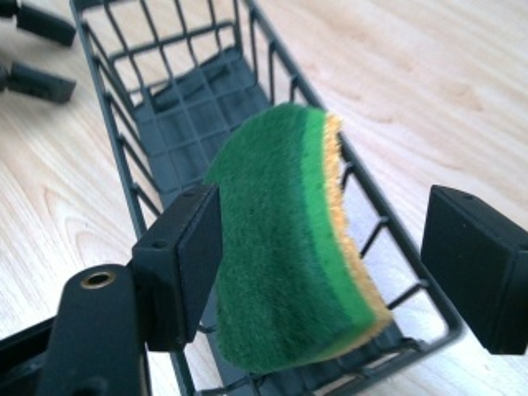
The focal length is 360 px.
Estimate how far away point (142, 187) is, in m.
0.25
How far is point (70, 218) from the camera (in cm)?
24.3
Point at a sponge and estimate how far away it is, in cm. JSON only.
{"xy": [302, 309], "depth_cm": 11.6}
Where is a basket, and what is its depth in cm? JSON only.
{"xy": [180, 78], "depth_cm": 25.9}
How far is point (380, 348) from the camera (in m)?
0.17
